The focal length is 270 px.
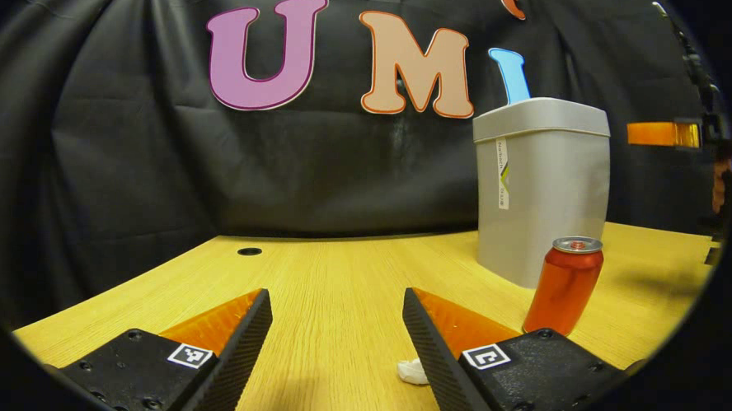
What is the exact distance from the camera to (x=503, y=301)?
290mm

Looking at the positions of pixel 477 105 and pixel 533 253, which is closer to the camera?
pixel 533 253

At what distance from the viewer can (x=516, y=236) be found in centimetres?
34.4

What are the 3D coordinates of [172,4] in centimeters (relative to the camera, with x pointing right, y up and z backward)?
(-47.1, 56.2, -32.5)

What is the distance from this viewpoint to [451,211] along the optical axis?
2.156 feet

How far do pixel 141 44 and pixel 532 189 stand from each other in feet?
2.795

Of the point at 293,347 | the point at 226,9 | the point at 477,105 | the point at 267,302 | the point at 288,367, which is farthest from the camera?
the point at 477,105

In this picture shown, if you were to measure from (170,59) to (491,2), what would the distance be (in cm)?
101.4

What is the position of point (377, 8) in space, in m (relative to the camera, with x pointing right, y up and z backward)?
(0.049, 0.559, -0.491)

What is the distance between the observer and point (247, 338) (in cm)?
10.0

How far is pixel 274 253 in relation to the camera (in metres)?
0.520

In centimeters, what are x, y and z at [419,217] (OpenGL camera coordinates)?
(13.4, -3.6, -64.4)

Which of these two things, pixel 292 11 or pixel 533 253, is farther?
pixel 292 11

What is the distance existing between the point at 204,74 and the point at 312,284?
547mm

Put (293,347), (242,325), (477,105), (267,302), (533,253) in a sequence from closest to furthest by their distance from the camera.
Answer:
(242,325), (267,302), (293,347), (533,253), (477,105)

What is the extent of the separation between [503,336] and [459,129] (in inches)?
24.31

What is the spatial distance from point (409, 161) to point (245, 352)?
0.567 m

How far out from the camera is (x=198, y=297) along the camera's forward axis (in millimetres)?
285

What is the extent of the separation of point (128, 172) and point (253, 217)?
336mm

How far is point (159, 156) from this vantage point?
1.526 ft

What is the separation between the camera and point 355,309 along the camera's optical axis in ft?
0.986

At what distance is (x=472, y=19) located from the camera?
56.2cm

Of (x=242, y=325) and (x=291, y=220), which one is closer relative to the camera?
(x=242, y=325)
